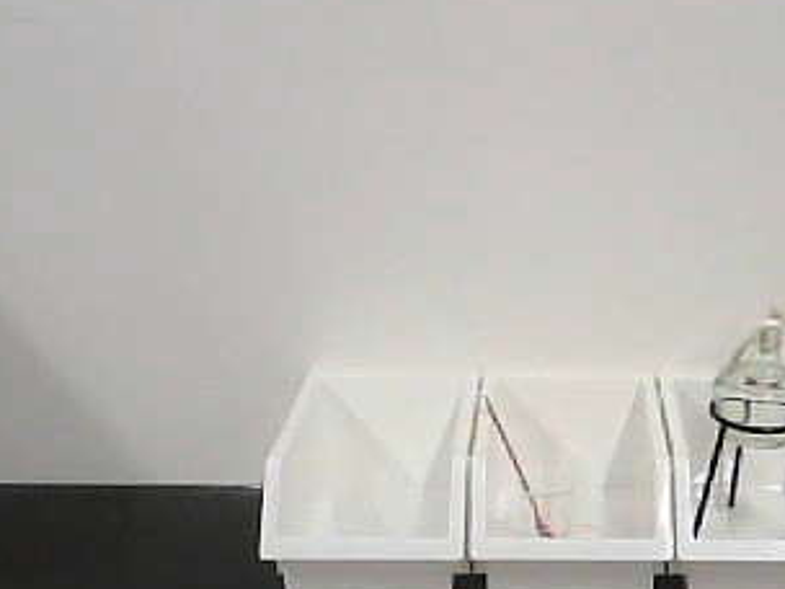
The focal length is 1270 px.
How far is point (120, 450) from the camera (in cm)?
117.6
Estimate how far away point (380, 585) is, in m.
0.987
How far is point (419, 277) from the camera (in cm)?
110.5
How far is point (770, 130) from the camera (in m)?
1.053
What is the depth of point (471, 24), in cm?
102.0
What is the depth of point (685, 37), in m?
1.023
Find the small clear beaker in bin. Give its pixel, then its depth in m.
(528, 507), 1.114 m
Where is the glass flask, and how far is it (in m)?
(763, 393), 1.018 m
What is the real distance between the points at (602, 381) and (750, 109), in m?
0.262
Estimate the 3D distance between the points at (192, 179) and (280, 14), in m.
0.157
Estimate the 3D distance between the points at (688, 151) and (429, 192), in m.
0.219
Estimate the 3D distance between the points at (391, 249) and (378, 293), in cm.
4.1
